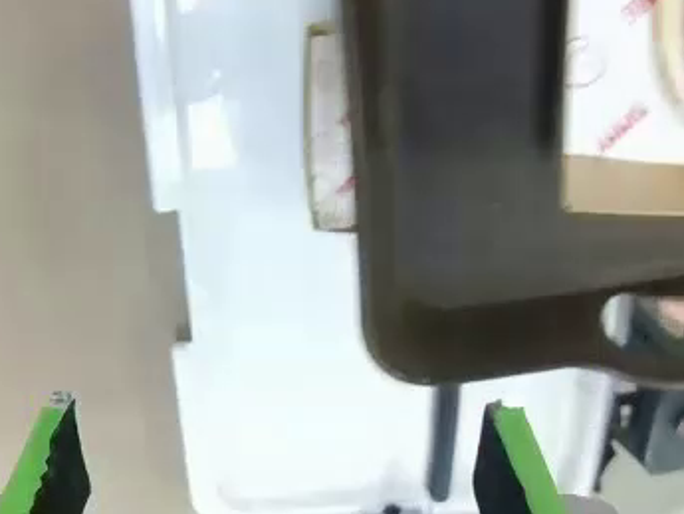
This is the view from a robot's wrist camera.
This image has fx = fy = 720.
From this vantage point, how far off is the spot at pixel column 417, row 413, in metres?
It's 0.554 metres away.
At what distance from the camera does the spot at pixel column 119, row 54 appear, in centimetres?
Around 42.2 centimetres.
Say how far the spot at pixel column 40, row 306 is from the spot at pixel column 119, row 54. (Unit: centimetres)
About 18.9 centimetres, straight-line.
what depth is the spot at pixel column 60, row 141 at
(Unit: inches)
Looks like 17.2 inches.
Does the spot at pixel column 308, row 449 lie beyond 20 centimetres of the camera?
Yes
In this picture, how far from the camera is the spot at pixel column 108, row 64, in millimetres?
423 millimetres, roughly.
